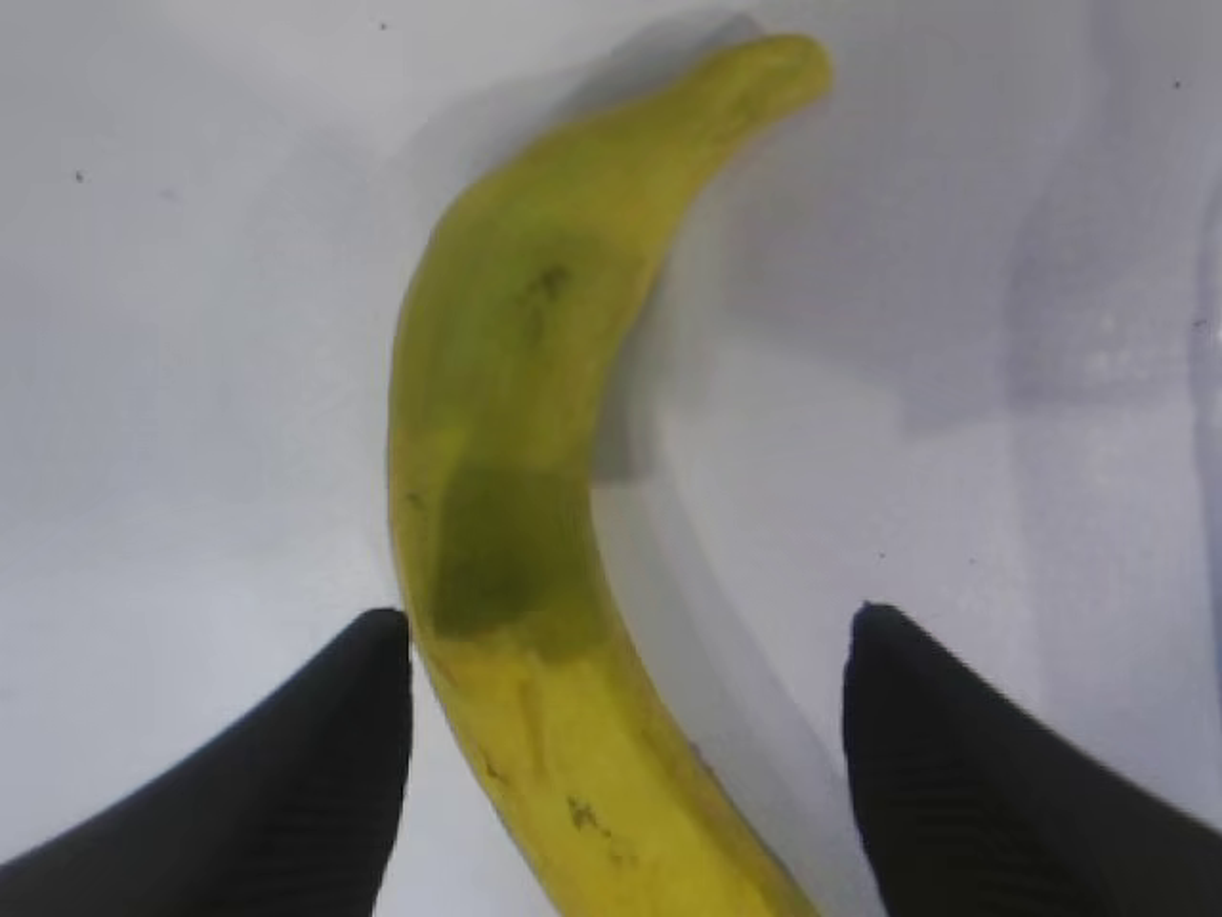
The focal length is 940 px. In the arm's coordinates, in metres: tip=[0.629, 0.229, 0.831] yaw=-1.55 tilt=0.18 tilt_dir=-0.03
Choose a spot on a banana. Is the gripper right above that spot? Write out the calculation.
Banana: pixel (537, 272)
Going straight down, the gripper lands at: (624, 589)
Offset right in the image ≈ -0.012 m
Offset up in the image ≈ 0.050 m
Image right, in the arm's axes = (cos(yaw), sin(yaw)) = (cos(-1.55), sin(-1.55)) = (0.021, -1.000)
Image up, in the arm's axes = (-sin(yaw), cos(yaw)) = (1.000, 0.021)
Move = offset right × image right + offset up × image up = -0.012 × (0.021, -1.000) + 0.050 × (1.000, 0.021) = (0.050, 0.013) m
Goal = tip + move = (0.629, 0.229) + (0.050, 0.013) = (0.679, 0.242) m
Distance to move = √(0.050² + 0.013²) = 0.052 m
Lined up (within 0.02 m)? 0.052 ≥ 0.02, so no
